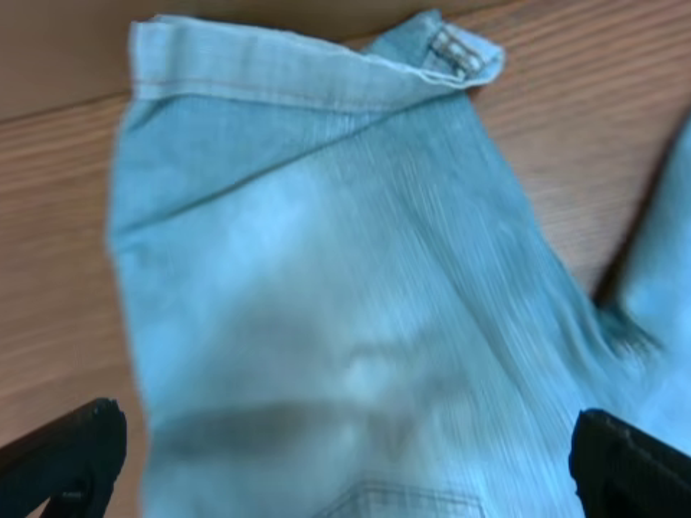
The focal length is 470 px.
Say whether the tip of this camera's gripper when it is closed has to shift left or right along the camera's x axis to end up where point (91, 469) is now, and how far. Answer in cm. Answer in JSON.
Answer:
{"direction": "left", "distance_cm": 4.6}

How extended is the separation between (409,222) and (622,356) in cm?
13.5

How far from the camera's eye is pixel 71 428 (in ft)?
0.258

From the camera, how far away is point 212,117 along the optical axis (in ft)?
0.938

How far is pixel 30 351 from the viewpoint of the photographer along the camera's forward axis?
28.7cm

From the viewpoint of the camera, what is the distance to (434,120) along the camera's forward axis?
0.898 feet

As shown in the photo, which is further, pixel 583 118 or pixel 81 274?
pixel 81 274

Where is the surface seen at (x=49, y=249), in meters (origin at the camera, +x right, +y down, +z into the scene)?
(-0.185, -0.006, 0.293)

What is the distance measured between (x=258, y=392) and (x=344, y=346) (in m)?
0.056

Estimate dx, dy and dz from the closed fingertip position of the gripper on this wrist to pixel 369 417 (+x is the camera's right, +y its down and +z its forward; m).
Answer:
(0.013, 0.054, 0.164)

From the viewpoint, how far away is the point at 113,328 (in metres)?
0.282

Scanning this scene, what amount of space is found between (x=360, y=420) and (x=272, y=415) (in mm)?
50

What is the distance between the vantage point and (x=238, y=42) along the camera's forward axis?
0.246m

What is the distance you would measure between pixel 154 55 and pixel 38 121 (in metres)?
0.118

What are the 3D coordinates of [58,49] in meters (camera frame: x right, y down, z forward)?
(-0.147, -0.107, 0.239)

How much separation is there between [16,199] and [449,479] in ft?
1.030

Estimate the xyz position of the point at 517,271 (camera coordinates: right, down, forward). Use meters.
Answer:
(0.096, 0.007, 0.258)

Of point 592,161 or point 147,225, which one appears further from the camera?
point 147,225

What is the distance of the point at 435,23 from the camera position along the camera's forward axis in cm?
27.4

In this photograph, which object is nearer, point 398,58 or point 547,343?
point 547,343

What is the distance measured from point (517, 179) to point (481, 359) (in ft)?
0.339

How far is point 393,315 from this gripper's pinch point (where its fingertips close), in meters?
0.171

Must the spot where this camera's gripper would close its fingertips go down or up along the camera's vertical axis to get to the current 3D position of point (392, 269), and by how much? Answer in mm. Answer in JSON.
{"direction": "up", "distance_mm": 28}

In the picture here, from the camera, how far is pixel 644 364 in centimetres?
24.5

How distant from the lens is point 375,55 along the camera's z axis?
279 millimetres
